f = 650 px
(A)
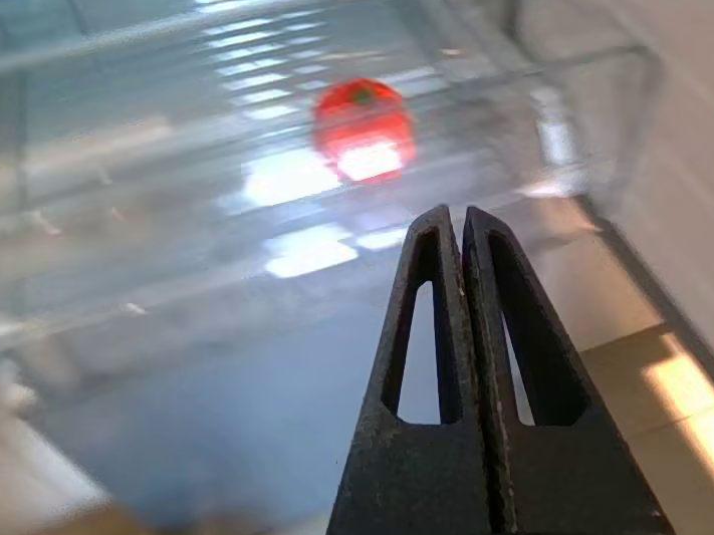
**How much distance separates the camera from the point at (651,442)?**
1.154 m

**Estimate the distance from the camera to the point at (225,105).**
0.587 m

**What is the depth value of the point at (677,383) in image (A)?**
1.215 m

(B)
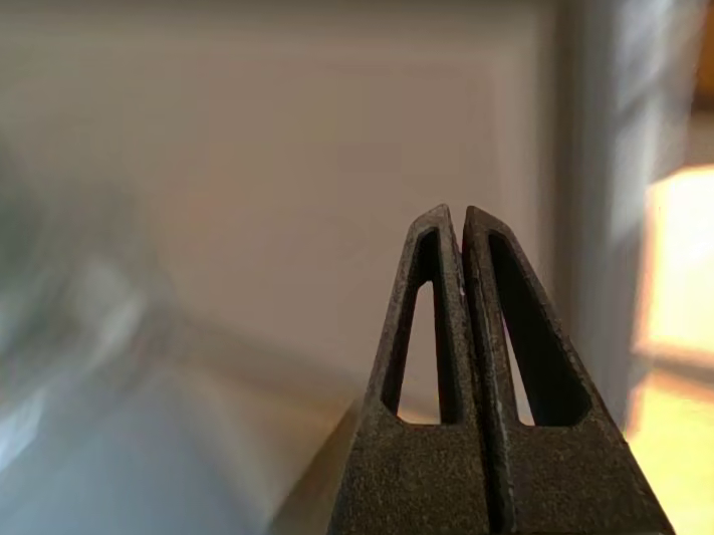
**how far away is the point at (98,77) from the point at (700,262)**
0.499 m

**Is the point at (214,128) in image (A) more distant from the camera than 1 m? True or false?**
false

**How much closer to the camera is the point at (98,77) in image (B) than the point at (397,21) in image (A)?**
0.193 m

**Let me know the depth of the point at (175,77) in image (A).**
0.596 m

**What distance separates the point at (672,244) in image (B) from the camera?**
0.566 m

